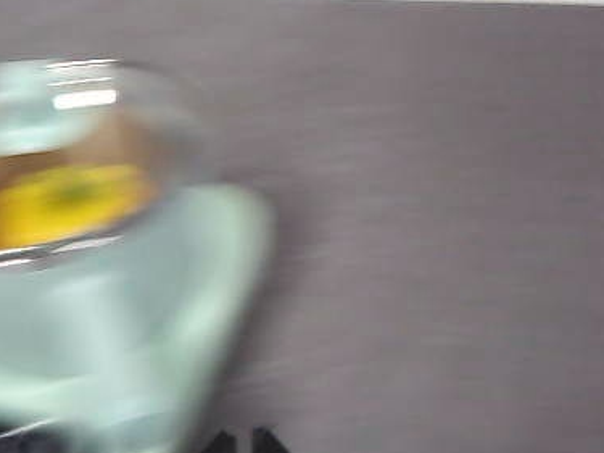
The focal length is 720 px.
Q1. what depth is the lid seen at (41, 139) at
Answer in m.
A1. 0.338m

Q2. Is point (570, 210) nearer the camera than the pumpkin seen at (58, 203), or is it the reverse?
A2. the pumpkin seen at (58, 203)

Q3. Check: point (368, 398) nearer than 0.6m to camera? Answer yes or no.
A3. yes

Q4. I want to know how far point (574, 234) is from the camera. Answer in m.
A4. 0.508m

